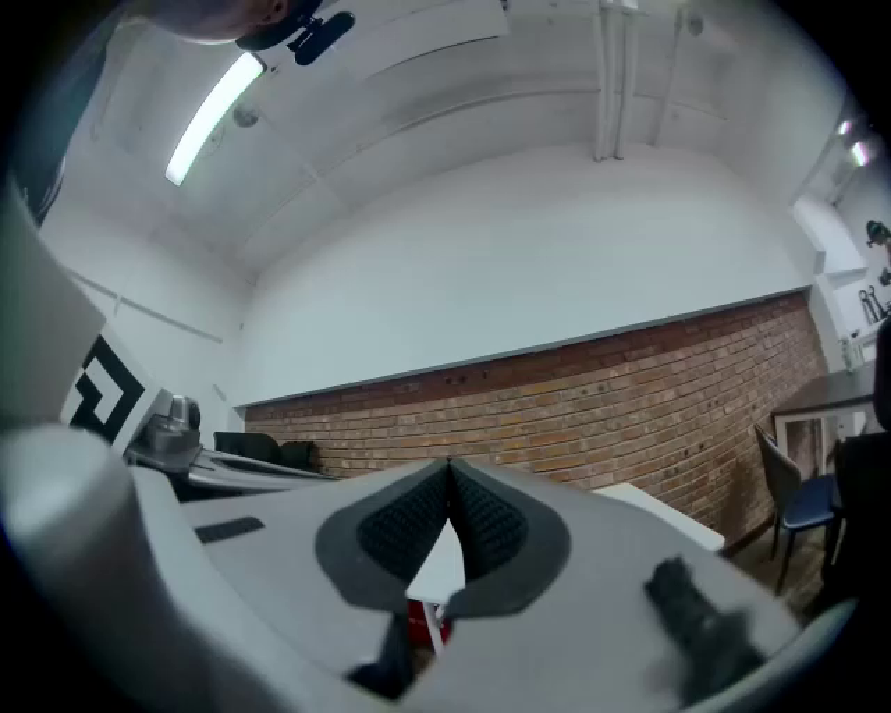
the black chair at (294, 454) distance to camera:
115.0 cm.
